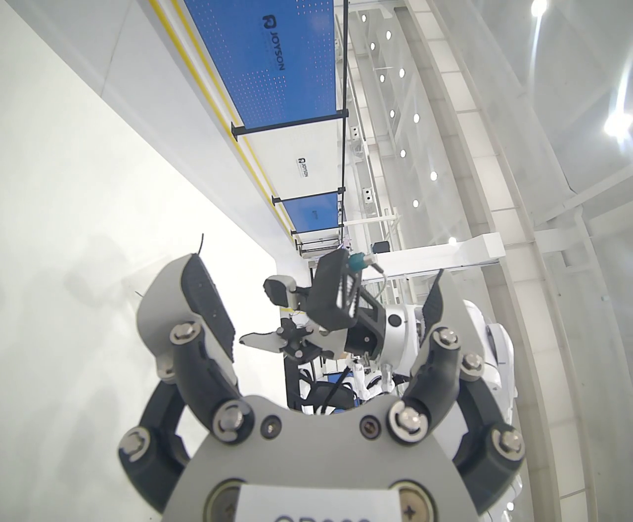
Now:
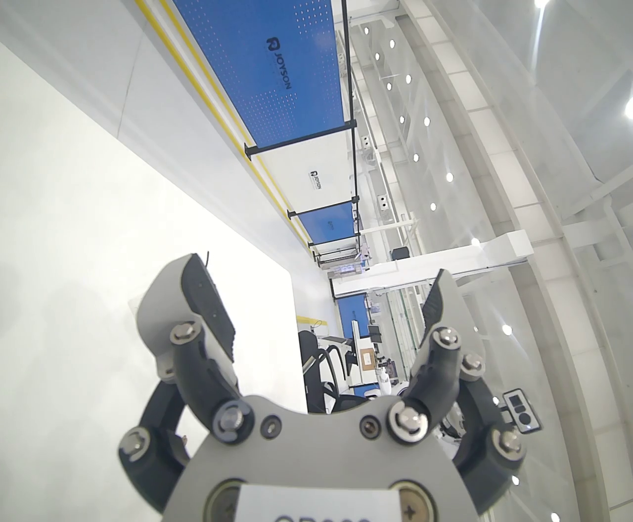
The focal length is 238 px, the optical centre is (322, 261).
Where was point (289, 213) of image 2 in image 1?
[273, 199]
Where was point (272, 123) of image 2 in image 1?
[262, 104]
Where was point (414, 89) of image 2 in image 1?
[407, 84]
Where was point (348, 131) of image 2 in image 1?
[339, 120]
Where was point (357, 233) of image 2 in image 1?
[340, 224]
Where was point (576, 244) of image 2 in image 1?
[545, 250]
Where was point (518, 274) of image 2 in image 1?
[489, 274]
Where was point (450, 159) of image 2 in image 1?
[435, 158]
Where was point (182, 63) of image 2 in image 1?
[171, 31]
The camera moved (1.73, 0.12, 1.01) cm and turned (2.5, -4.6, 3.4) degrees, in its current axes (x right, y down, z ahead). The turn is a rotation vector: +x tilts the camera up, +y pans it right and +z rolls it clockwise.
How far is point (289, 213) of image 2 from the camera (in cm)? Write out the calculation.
Same point in image 1: (273, 199)
Lens distortion: small
Without the rotation = (273, 199) rotated by (-2.5, 4.6, -3.4) degrees = (290, 213)
Shift in x = 290 - 289 = 1 px, too small to triangulate
Estimated depth: about 369.2 cm
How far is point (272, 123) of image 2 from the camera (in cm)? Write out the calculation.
Same point in image 1: (262, 104)
Lens distortion: small
Without the rotation = (262, 104) rotated by (-2.5, 4.6, -3.4) degrees = (275, 124)
Shift in x = 275 - 272 = 3 px, too small to triangulate
Estimated depth: about 222.4 cm
